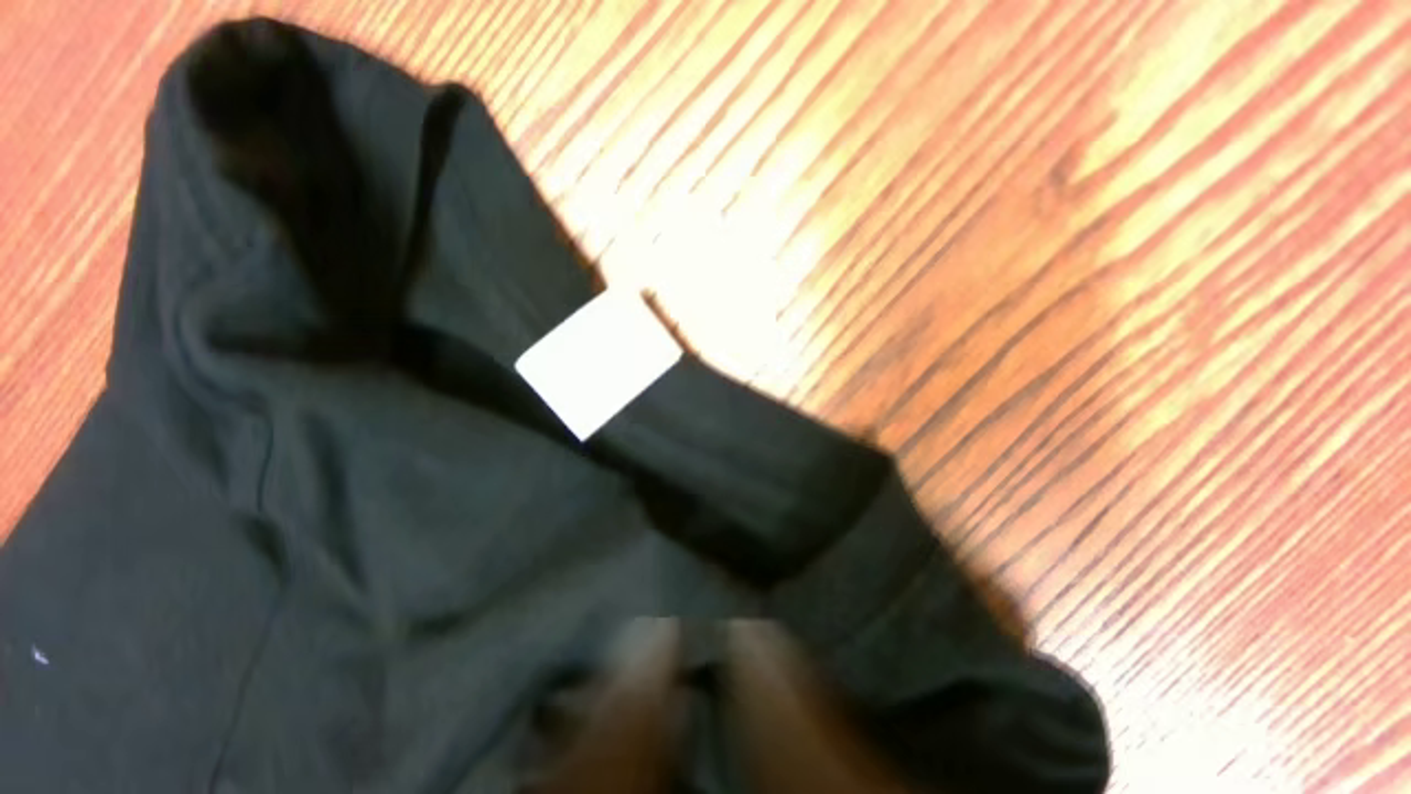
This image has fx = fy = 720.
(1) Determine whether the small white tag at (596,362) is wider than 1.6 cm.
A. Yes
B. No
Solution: A
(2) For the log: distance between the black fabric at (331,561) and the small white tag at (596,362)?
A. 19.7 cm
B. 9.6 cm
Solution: B
